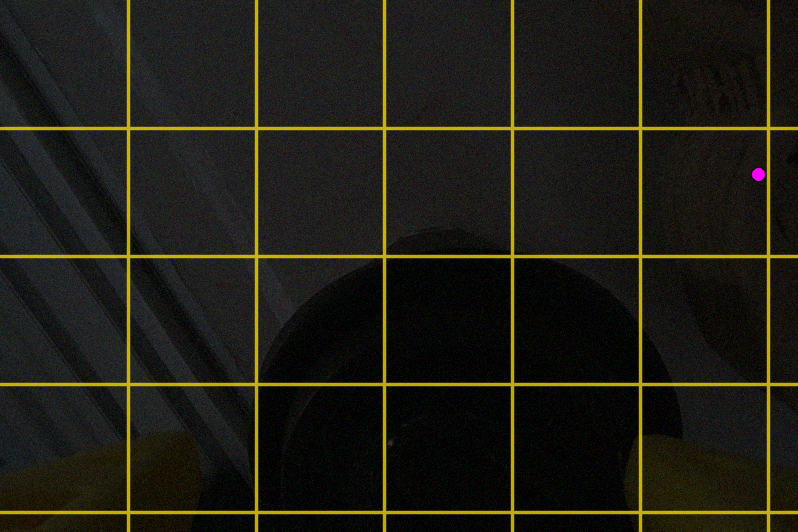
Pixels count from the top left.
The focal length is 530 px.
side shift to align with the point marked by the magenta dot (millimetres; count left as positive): -81
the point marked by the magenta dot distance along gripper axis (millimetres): 52
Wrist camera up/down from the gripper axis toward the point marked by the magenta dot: up
